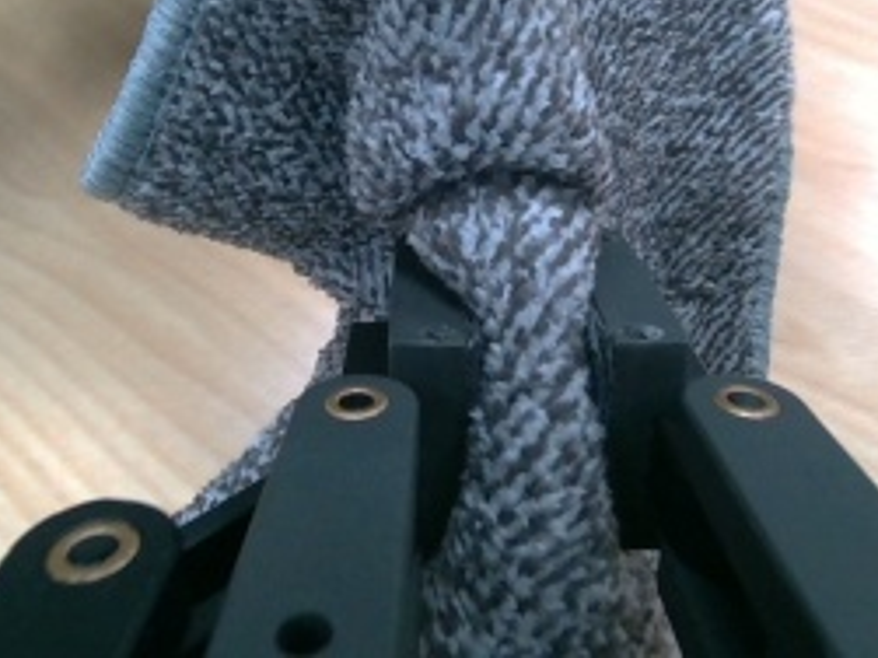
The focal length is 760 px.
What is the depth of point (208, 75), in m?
0.085
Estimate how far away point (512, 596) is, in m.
0.070
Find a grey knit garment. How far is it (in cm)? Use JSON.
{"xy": [463, 61], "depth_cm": 8.0}
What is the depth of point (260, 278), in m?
0.203
